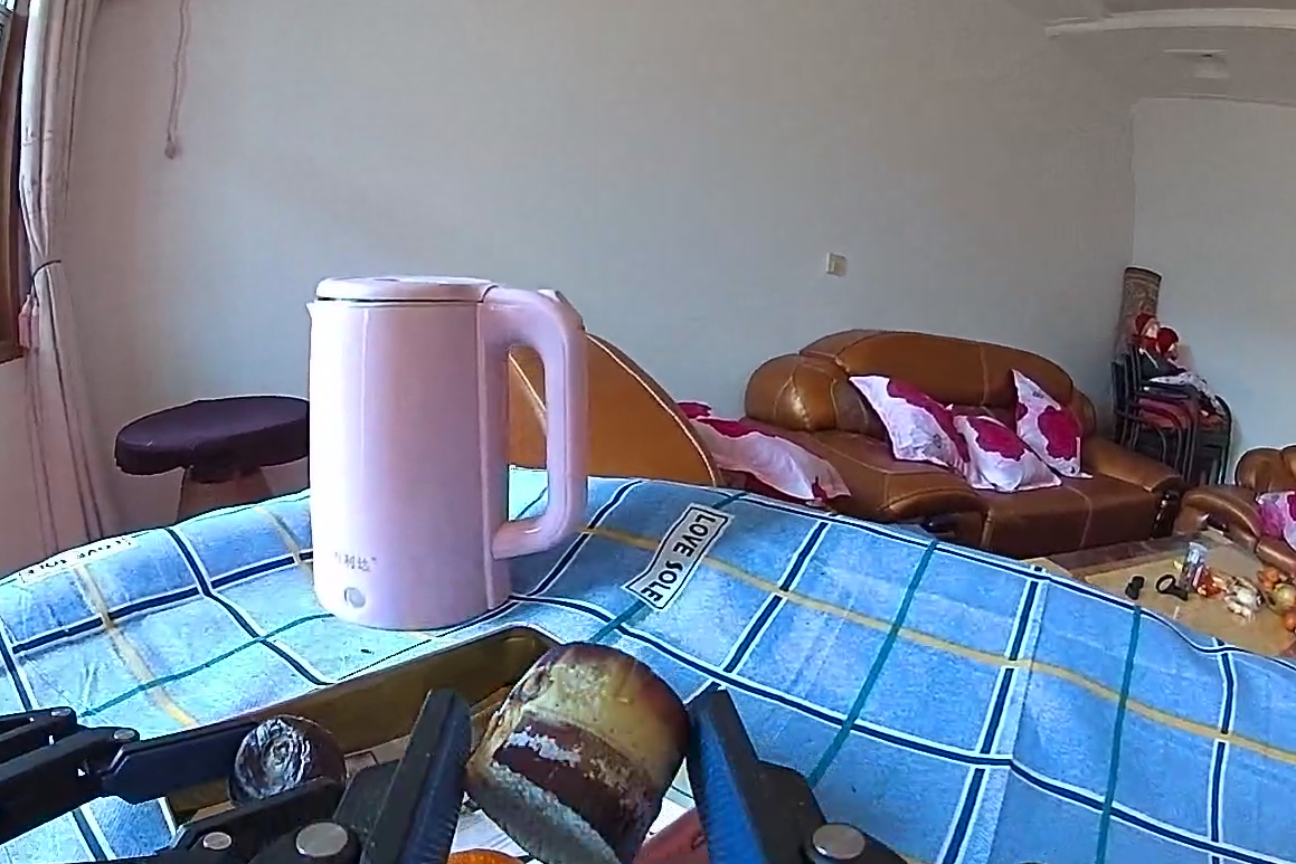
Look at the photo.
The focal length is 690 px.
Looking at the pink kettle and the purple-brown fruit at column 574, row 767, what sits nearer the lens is the purple-brown fruit.
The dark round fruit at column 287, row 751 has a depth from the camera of 18.4 centimetres.
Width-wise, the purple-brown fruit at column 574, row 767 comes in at 3.0 centimetres.
